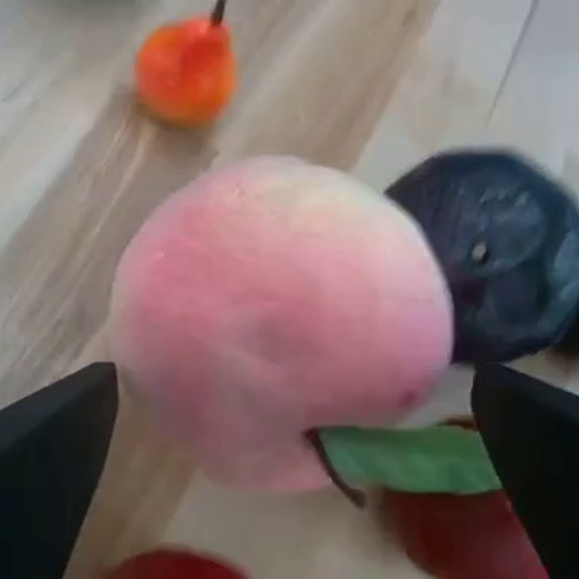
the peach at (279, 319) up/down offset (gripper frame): 2.0 cm up
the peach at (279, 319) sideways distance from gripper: 0.6 cm left
